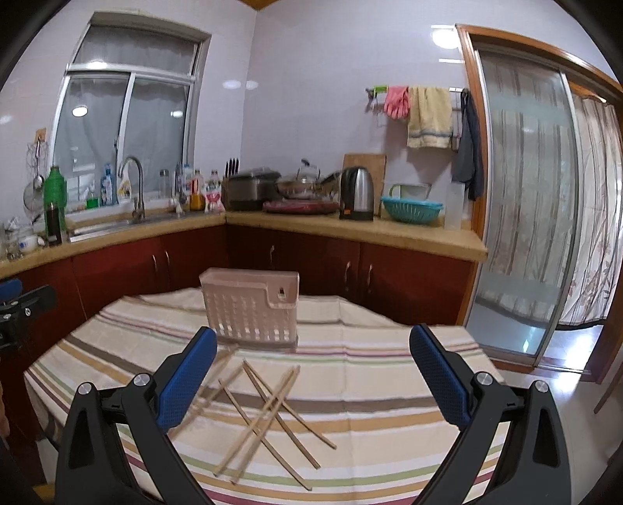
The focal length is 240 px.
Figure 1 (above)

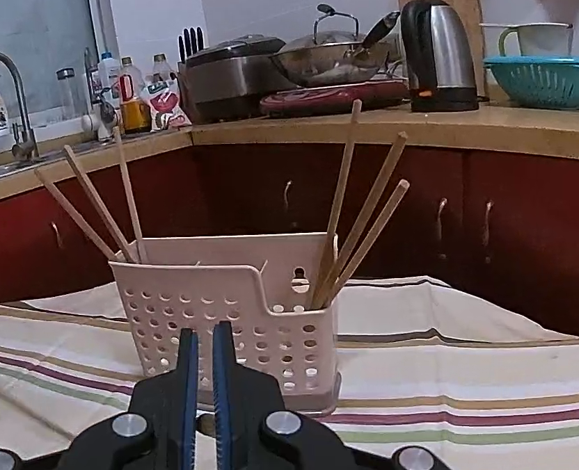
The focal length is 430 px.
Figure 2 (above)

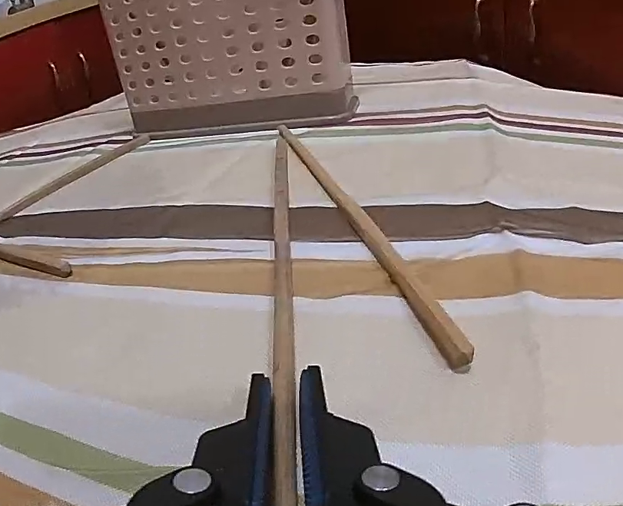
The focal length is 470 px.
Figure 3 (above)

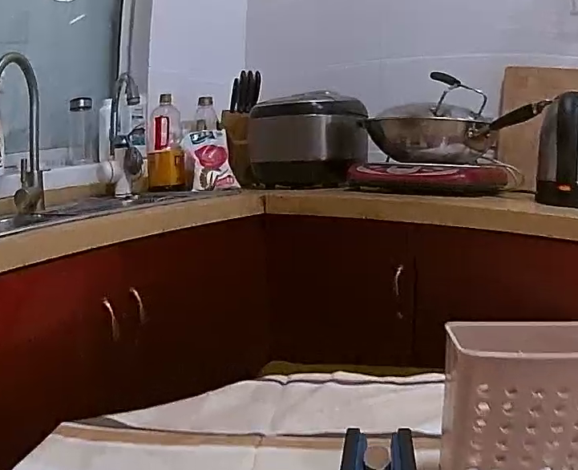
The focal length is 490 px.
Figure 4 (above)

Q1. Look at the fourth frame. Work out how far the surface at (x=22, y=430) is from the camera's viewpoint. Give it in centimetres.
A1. 61.9

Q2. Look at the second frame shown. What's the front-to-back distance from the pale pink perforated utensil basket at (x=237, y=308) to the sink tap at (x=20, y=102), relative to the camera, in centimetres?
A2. 77.3

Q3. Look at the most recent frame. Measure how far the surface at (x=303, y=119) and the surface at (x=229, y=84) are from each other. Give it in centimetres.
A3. 71.2

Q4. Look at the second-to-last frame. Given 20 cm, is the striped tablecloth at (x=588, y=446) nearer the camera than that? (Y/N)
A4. Y

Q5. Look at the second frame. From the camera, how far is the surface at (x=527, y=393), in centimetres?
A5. 32.5

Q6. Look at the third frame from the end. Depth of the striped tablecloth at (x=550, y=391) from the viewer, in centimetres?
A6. 31.9

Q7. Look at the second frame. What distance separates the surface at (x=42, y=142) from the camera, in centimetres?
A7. 125.4

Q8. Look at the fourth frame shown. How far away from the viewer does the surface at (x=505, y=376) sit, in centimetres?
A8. 28.4

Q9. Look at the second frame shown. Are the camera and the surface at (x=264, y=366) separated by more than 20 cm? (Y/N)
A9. Y

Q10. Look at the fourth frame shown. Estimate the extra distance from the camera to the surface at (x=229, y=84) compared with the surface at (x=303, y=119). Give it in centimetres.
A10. 60.3

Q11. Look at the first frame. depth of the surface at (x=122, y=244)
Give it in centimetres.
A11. 69.9

